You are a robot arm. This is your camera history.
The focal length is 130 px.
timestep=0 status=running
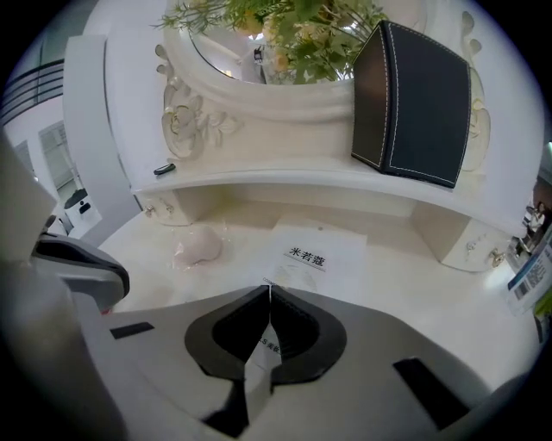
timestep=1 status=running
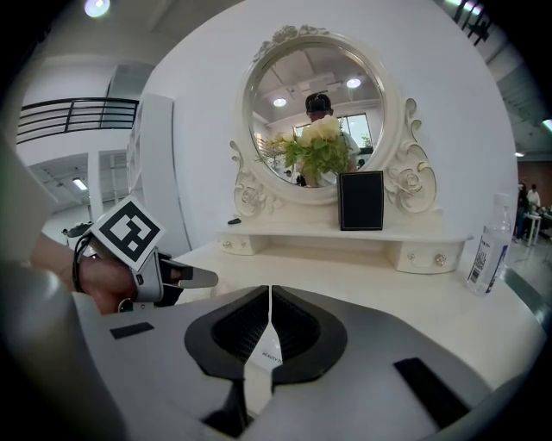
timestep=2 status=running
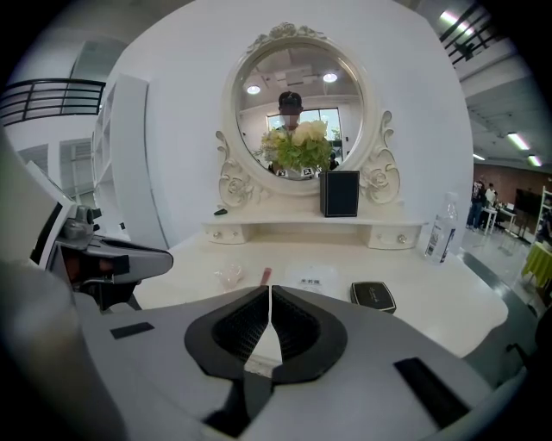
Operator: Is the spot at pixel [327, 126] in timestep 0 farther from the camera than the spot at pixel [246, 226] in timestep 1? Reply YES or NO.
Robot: NO
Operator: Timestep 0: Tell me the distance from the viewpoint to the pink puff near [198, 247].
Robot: about 5.1 inches
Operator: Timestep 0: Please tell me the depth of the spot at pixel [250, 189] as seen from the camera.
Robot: about 9.9 inches
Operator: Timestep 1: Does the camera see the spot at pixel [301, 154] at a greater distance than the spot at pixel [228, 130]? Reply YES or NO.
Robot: NO
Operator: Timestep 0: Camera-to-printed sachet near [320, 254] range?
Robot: about 5.5 inches
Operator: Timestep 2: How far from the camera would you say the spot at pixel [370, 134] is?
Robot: about 11.9 inches
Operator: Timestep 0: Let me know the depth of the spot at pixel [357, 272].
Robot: about 4.5 inches
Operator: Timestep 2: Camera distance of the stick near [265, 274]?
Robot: about 11.1 inches
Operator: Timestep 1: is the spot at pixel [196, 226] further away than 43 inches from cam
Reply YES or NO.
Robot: NO
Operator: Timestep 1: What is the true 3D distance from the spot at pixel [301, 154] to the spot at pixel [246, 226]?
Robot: about 10.8 inches
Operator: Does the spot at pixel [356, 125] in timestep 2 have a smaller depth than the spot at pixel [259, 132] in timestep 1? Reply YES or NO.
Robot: YES
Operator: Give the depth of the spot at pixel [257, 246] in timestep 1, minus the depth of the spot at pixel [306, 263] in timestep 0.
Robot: 11.4 inches
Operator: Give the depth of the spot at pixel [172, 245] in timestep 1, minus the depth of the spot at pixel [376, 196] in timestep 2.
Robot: 18.4 inches
